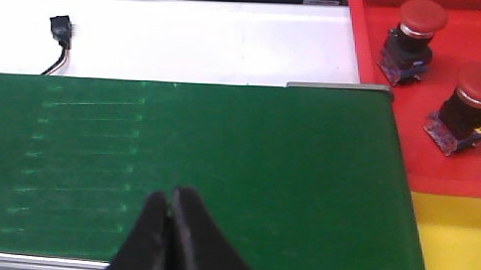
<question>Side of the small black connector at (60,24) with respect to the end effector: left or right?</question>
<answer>Pretty sure it's left.</answer>
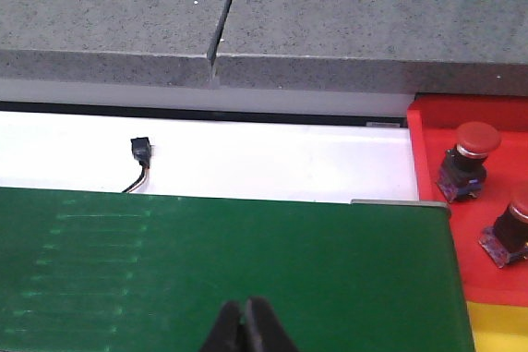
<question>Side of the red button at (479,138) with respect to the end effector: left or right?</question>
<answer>Pretty sure it's right.</answer>
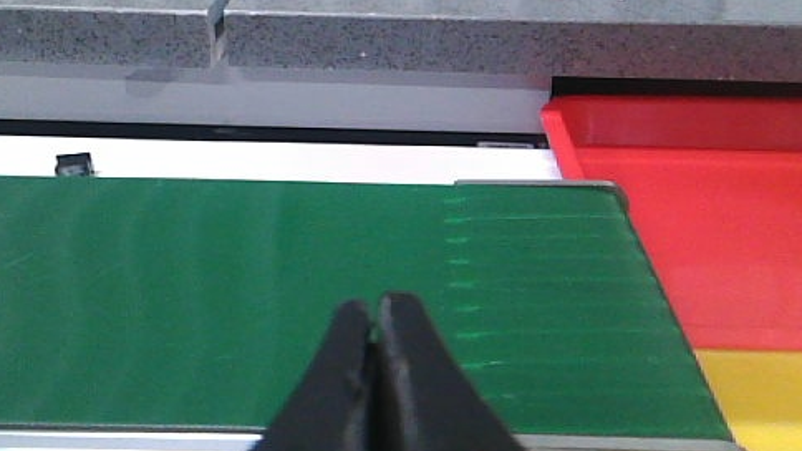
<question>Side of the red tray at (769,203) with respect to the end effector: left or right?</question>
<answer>Pretty sure it's right.</answer>
